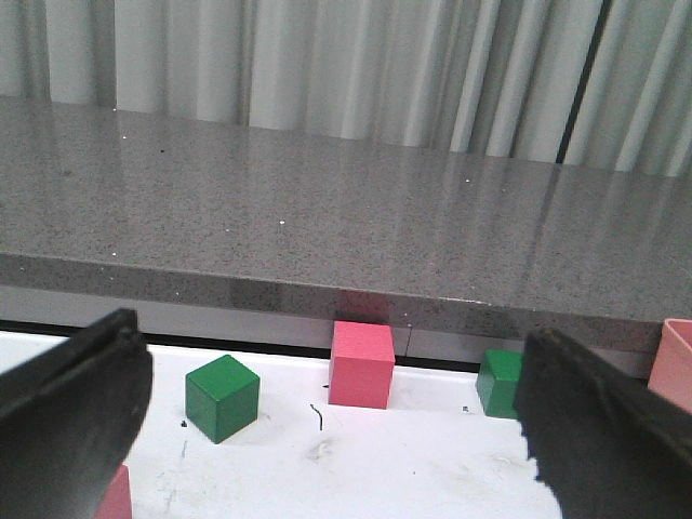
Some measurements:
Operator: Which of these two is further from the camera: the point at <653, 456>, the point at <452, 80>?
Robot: The point at <452, 80>.
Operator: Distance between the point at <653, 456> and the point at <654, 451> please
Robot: Approx. 1 mm.
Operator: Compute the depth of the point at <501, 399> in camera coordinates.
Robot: Approx. 532 mm.
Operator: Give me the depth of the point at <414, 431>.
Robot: Approx. 510 mm.
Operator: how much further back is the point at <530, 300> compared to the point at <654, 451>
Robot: Approx. 510 mm.
